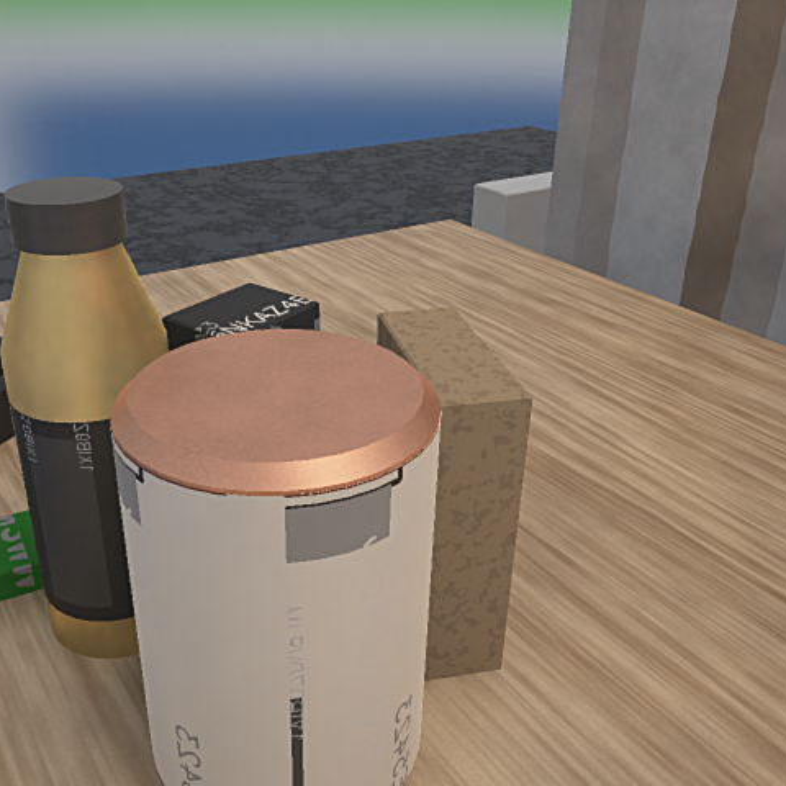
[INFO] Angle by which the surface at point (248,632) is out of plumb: 0 degrees
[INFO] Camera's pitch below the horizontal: 27 degrees
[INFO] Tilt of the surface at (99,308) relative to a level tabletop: 70 degrees
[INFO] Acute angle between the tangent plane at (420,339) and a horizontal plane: 0 degrees
